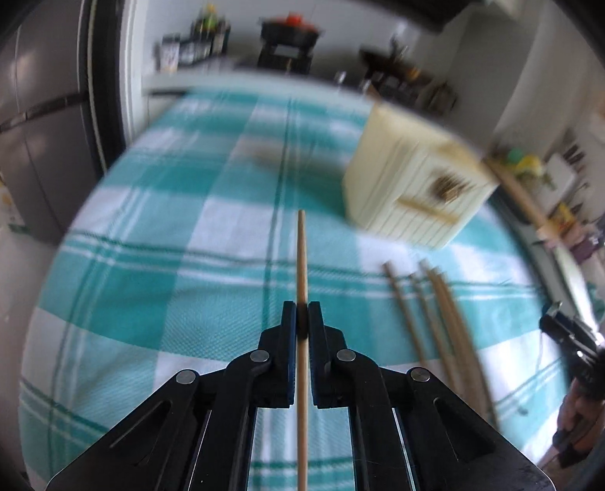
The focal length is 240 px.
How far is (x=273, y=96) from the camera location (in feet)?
1.778

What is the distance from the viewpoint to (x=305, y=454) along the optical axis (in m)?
0.091

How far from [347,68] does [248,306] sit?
119.0 centimetres

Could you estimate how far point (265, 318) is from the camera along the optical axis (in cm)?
18.7

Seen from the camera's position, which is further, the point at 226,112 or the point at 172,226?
the point at 226,112

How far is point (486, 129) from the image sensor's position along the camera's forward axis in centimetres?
70.8

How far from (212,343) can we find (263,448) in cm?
8.8

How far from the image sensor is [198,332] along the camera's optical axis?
0.536ft

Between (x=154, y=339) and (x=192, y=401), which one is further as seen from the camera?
(x=154, y=339)

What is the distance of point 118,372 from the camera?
0.396 feet

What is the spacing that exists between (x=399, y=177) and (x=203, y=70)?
631mm

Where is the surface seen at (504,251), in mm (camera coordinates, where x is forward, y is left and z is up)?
(370, -427, -11)

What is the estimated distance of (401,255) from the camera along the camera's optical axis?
0.276m

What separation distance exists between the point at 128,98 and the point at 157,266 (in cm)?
56.8

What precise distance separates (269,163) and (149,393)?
31.4cm

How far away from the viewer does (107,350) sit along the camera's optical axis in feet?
0.417

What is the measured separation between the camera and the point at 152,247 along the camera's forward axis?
19.8cm

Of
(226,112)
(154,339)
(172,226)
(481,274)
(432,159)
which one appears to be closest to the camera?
(154,339)

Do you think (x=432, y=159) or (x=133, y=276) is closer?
(x=133, y=276)

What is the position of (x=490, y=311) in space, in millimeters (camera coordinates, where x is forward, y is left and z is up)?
(255, -269, -93)

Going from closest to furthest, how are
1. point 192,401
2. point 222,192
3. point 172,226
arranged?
point 192,401, point 172,226, point 222,192

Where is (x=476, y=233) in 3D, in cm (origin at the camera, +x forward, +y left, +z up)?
(37.3, -33.5, 2.5)

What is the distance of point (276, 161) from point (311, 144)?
0.102 meters
